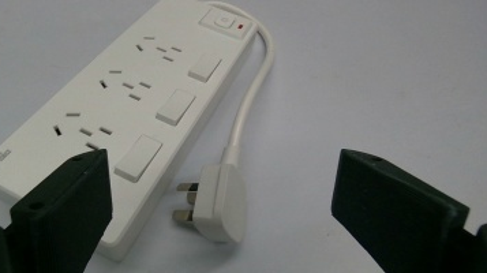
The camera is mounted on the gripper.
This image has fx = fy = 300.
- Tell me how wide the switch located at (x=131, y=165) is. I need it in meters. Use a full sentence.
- The true width of the switch located at (x=131, y=165) is 0.013 m.
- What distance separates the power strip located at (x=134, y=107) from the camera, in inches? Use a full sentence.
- The z-distance from the camera to the power strip located at (x=134, y=107) is 7.3 in.
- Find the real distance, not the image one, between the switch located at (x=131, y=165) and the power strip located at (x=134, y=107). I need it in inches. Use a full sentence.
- The switch located at (x=131, y=165) and the power strip located at (x=134, y=107) are 1.7 in apart.
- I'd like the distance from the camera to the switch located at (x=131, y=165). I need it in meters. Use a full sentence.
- In this image, the depth of the switch located at (x=131, y=165) is roughly 0.160 m.
